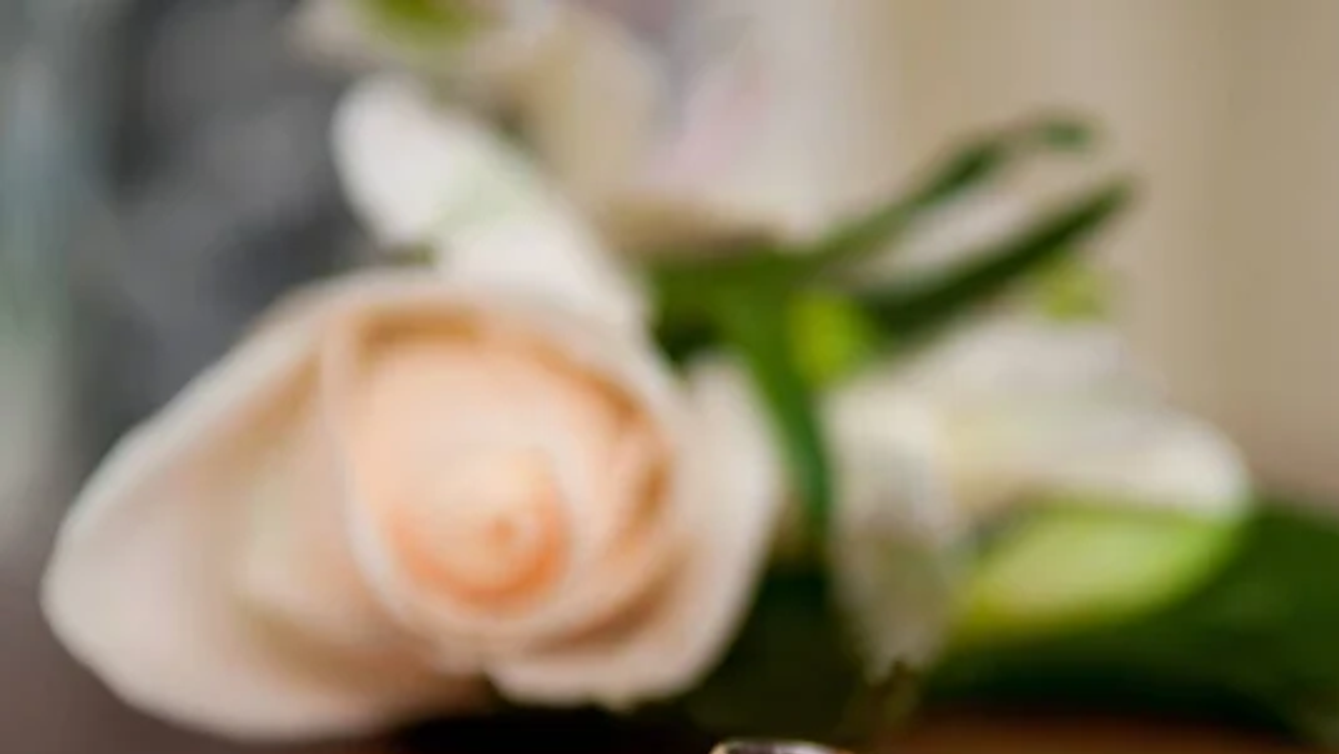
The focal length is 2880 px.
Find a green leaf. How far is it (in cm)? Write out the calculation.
Location: (947, 186)
Opposite edges: (804, 264), (1077, 118)
Apparent size = √((1077 − 804)² + (264 − 118)²) = 310 px
True size ≈ 3.4 cm
Depth = focal length × true size / apparent size = 2880 × 3.4 / 310 = 31.6 cm
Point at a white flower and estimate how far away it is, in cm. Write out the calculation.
Location: (426, 479)
Opposite edges: (51, 619), (727, 369)
Apparent size = √((727 − 51)² + (619 − 369)²) = 721 px
True size ≈ 6.7 cm
Depth = focal length × true size / apparent size = 2880 × 6.7 / 721 = 26.8 cm
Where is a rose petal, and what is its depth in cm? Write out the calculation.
Location: (188, 564)
Opposite edges: (178, 399), (264, 735)
Apparent size = √((264 − 178)² + (735 − 399)²) = 347 px
True size ≈ 3.2 cm
Depth = focal length × true size / apparent size = 2880 × 3.2 / 347 = 26.6 cm
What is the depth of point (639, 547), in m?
0.270
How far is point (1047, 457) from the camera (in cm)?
29.1
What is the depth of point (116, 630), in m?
0.264
